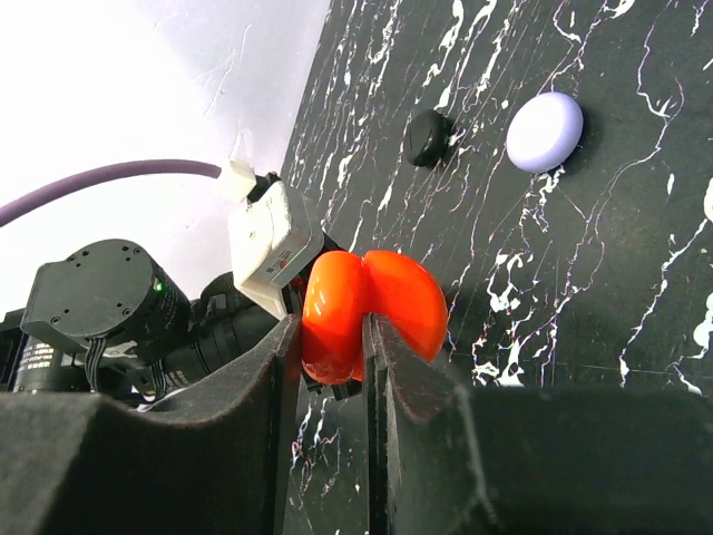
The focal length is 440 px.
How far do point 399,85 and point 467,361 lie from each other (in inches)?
12.08

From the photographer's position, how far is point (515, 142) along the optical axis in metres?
0.281

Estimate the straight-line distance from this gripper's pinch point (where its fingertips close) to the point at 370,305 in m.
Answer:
0.014

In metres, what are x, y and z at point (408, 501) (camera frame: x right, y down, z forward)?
(0.007, 0.034, 0.064)

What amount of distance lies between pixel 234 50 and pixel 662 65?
646 millimetres

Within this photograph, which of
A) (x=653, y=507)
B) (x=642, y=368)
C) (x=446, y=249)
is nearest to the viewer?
(x=653, y=507)

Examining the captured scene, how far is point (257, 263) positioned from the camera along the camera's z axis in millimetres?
212

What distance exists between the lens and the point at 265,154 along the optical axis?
78.1 cm

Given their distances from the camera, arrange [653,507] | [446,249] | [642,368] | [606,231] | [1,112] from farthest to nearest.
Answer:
[1,112] → [446,249] → [606,231] → [642,368] → [653,507]

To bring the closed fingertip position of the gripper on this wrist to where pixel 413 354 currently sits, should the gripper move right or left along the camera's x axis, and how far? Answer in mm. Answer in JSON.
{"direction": "right", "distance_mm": 21}

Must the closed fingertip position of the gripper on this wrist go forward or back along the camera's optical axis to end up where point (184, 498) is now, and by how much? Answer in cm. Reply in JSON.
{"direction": "back", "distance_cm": 10.0}

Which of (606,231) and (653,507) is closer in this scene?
(653,507)

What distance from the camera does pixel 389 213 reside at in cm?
43.6

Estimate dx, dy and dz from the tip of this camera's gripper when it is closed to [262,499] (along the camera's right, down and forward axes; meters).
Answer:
(-0.009, 0.024, -0.072)

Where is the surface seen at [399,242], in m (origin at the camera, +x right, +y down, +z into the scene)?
(0.039, -0.027, 0.411)

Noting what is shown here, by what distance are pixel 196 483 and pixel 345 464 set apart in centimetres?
40.2

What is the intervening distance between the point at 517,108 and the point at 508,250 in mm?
104

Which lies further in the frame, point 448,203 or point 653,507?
point 448,203

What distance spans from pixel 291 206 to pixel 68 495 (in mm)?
192

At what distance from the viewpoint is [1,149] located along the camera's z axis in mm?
631

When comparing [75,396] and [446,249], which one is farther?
[446,249]

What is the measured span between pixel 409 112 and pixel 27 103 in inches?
22.24

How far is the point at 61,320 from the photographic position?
21.2 centimetres

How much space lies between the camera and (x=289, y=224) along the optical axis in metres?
0.207

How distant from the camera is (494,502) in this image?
0.033 metres

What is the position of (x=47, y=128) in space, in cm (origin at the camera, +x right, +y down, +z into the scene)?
(-46.0, -21.2, 64.3)

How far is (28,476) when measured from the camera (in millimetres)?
30
